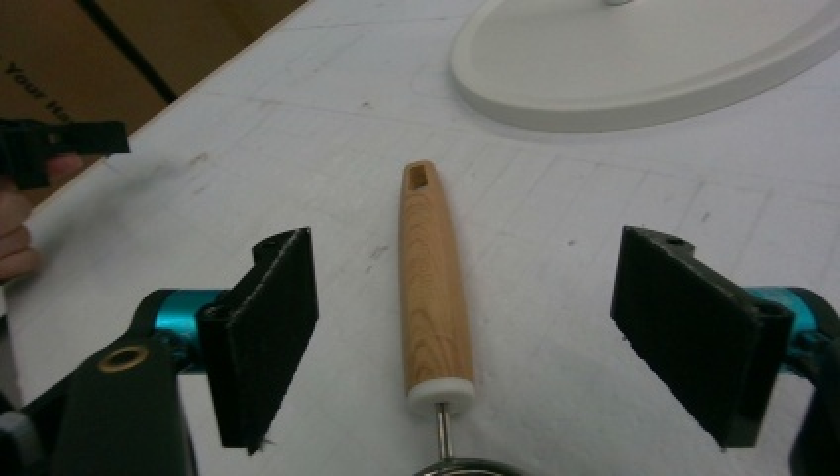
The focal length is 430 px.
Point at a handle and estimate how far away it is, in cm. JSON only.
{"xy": [436, 326], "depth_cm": 13.6}
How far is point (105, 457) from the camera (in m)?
0.04
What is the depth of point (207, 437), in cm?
16.4
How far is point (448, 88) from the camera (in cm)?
27.1
